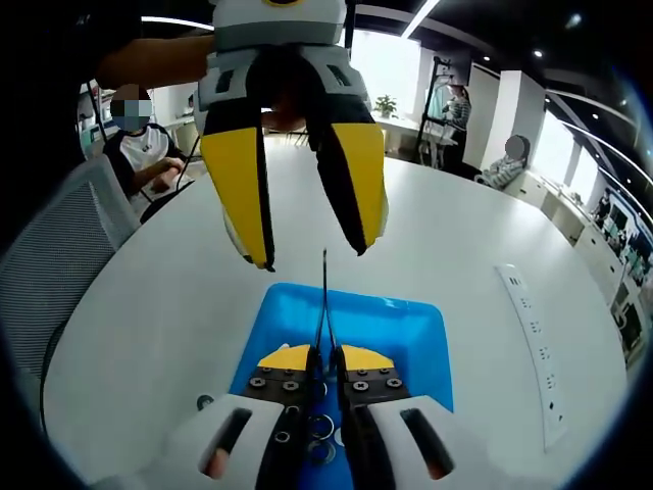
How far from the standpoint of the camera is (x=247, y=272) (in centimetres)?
21.6

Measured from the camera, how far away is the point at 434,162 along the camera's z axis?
188.9 centimetres

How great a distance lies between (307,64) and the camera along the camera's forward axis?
0.080 meters

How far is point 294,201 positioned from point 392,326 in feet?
0.827

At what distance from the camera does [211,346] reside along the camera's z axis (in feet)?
0.485

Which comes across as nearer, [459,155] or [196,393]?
[196,393]

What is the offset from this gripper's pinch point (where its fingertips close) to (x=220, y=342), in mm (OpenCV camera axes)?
(-93, 15, 27)

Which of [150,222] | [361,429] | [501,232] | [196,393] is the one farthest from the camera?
[501,232]

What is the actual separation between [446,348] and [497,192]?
74.1 centimetres

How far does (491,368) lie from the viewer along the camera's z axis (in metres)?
0.141

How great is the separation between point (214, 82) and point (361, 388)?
0.452 ft

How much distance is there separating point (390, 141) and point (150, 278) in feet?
10.375

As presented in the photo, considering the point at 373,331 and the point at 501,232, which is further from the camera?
the point at 501,232

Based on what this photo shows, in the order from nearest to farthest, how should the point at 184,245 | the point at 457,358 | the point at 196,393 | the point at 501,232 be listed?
the point at 196,393
the point at 457,358
the point at 184,245
the point at 501,232

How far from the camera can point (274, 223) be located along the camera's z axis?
0.287m

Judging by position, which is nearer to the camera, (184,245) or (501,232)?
(184,245)

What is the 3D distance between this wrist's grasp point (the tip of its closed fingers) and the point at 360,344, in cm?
4.5

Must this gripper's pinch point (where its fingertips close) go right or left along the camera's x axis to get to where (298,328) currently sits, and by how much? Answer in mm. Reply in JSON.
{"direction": "left", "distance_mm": 27}

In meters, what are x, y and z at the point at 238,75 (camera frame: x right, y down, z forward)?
(-0.039, -0.077, 0.065)

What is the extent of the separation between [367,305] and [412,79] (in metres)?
4.107

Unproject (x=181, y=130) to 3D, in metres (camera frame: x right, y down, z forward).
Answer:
(-2.004, -1.638, 2.105)

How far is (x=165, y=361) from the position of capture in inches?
4.94

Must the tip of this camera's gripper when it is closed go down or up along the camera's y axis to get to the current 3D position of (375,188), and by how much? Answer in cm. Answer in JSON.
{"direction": "up", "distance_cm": 8.4}

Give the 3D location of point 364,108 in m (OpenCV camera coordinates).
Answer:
(0.016, -0.060, 0.077)

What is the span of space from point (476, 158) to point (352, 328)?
4482 millimetres

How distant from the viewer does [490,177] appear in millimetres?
1378

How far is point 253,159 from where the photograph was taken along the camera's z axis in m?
0.063
